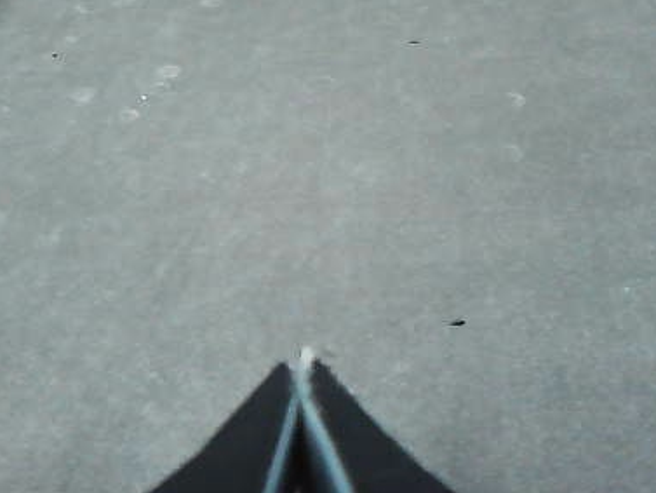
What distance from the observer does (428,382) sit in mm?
271

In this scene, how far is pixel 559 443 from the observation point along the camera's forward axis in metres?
0.25

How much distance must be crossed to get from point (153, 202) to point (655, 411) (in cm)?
22.2

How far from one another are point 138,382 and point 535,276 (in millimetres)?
156

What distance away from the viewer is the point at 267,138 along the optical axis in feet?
1.31

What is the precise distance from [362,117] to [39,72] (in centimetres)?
20.2

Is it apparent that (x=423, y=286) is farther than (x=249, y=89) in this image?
No

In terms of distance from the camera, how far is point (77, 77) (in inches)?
18.06

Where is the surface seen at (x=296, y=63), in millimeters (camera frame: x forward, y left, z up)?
(464, 19, 109)

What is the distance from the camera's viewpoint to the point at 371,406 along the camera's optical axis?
26.3 centimetres

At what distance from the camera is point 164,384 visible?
27.3cm

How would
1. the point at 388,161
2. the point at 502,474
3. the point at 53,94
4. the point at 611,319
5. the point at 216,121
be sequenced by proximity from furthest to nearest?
1. the point at 53,94
2. the point at 216,121
3. the point at 388,161
4. the point at 611,319
5. the point at 502,474

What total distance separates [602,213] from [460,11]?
223 mm

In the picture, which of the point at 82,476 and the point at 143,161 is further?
the point at 143,161

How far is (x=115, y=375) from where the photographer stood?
277 millimetres

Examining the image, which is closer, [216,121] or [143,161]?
[143,161]

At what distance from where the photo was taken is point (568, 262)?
1.039 ft

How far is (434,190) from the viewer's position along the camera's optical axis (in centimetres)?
35.7

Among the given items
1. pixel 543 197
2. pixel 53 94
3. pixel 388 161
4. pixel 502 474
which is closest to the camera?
pixel 502 474

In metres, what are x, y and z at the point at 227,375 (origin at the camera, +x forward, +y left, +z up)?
(0.275, 0.035, -0.045)

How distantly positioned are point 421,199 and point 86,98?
208 mm

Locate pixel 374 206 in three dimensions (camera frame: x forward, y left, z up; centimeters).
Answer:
(35.1, -2.1, 1.8)
